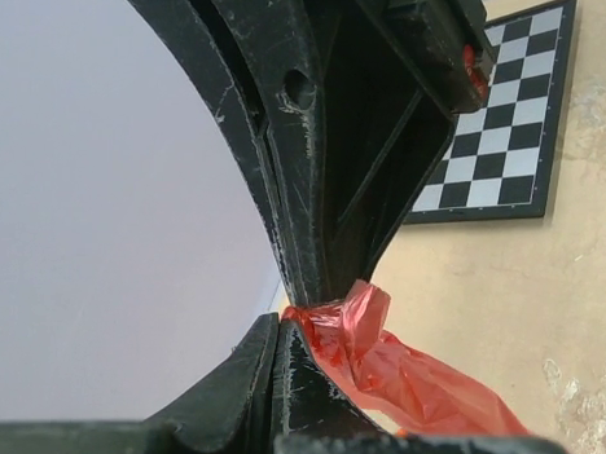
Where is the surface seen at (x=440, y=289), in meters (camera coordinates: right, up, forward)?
(0.156, -0.070, 0.566)

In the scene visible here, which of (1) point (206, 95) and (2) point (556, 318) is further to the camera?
(2) point (556, 318)

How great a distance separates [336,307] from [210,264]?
55.3 cm

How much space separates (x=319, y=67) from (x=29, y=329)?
0.523 metres

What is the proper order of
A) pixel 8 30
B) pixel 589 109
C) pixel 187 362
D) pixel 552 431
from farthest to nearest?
pixel 187 362, pixel 589 109, pixel 8 30, pixel 552 431

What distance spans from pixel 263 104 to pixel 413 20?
0.138 ft

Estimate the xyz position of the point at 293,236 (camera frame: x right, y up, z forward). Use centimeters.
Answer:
(-0.3, -0.3, 14.2)

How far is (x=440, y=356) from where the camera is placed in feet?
1.725

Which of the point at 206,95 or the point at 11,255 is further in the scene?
the point at 11,255

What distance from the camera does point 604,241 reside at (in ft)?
1.573

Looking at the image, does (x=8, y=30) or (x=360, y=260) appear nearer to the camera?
(x=360, y=260)

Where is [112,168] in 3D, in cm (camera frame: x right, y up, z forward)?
(-22.2, 6.7, 58.9)

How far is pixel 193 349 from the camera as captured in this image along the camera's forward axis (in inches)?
26.22

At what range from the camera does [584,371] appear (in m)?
0.433

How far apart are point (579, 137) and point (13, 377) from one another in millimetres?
655

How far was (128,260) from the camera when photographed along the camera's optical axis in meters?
0.603

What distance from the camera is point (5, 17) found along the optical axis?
20.08 inches

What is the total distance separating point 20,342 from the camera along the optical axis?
519mm

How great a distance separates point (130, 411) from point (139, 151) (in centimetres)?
31.5

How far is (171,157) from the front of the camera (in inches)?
25.32

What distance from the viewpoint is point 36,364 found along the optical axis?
53.0 centimetres

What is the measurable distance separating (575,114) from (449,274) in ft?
0.756

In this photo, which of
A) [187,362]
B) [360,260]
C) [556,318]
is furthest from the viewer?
[187,362]
